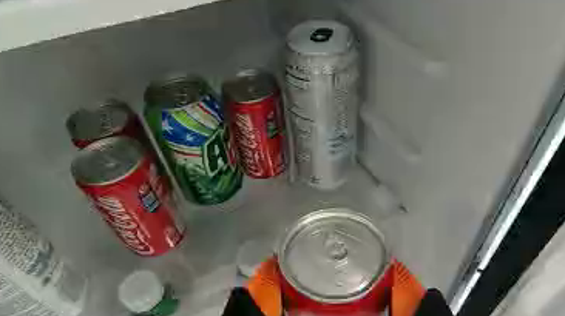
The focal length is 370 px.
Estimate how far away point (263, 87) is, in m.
0.348
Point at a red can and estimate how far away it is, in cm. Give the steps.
Position in the image: (125, 184)
Edge pixels: (93, 143), (174, 247)
Span in pixels = √((174 − 93)² + (247 − 143)²) = 132 px
Actual span ≈ 11.0 cm
Distance = focal length × actual span ÷ span in pixels = 370 × 11.0 ÷ 132 = 30.8 cm
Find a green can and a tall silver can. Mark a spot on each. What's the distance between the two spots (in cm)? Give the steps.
Green can: pixel (184, 111), depth ≈ 30.1 cm
Tall silver can: pixel (320, 57), depth ≈ 29.0 cm
Difference across the image ≈ 11.8 cm
Depth difference = 30.1 − 29.0 = 1.1 cm
Total distance = √(difference across the image² + depth difference²) = √(11.8² + 1.1²) = 11.9 cm
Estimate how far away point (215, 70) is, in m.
0.462
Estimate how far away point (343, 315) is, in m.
0.158
